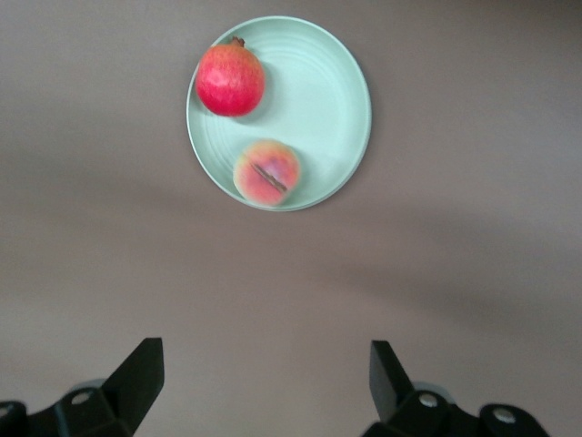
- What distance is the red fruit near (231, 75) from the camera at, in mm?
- Roughly 398 millimeters.
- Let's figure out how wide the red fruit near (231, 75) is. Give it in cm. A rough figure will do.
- Roughly 8 centimeters.
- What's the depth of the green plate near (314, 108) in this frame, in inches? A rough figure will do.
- Roughly 17 inches.
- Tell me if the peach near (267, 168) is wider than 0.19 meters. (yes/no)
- No.
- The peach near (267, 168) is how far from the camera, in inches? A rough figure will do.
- Roughly 17 inches.
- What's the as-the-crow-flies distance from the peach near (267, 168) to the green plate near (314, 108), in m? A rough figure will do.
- Roughly 0.10 meters.
